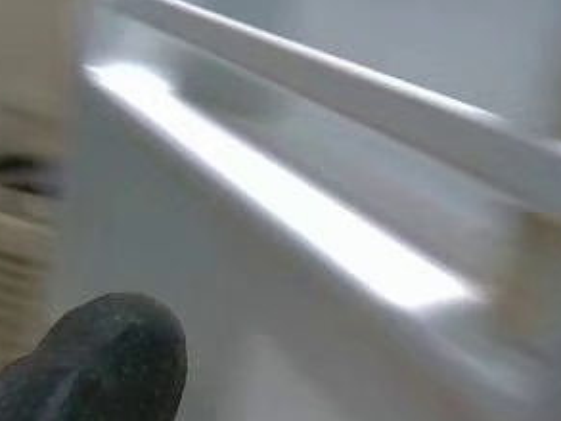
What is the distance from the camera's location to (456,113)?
17.3 cm

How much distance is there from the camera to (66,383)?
0.237ft

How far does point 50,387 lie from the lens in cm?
7.2

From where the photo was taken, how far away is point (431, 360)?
0.599 ft

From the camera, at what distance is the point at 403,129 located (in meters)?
0.19

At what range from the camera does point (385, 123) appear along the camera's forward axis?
0.20m

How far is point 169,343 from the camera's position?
9.6cm

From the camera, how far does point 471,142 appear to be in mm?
167

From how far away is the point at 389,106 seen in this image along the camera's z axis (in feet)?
0.65
